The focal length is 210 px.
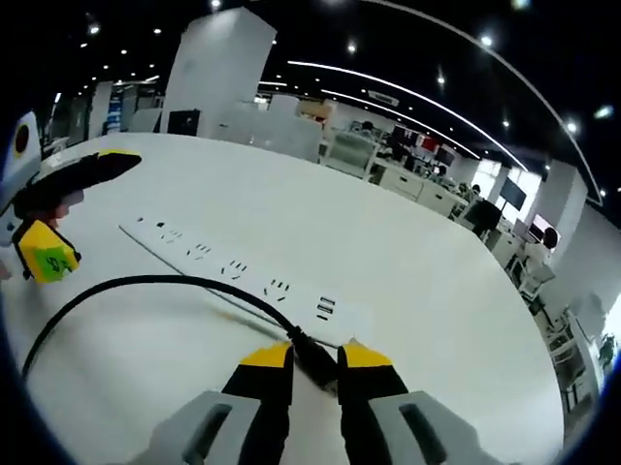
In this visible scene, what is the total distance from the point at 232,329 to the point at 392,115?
6527 millimetres

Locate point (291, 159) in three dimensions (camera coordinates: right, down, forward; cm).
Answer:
(-7.6, -32.0, 70.3)

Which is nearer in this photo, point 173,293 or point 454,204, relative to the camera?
point 173,293

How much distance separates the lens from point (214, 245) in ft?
0.666

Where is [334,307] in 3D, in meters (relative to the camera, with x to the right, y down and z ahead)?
(0.020, 0.055, 0.178)

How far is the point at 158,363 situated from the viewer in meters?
0.090

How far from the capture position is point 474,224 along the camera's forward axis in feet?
5.374

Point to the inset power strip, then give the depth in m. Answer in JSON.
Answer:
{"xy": [223, 263], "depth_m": 0.185}

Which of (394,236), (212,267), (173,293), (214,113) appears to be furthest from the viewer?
(214,113)

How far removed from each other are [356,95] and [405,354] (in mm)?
6339

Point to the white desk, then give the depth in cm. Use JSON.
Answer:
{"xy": [417, 242], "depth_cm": 36.7}

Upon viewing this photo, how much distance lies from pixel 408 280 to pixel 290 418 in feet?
0.717

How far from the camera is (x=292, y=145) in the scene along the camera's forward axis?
0.933 metres

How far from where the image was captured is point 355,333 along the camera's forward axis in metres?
0.159

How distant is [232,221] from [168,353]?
0.606 ft

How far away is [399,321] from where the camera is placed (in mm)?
184

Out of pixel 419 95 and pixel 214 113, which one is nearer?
pixel 214 113

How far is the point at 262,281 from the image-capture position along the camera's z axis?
0.182 meters

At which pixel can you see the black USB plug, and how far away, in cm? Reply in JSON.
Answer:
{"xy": [305, 345], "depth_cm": 12.5}

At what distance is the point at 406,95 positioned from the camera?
12.089 feet
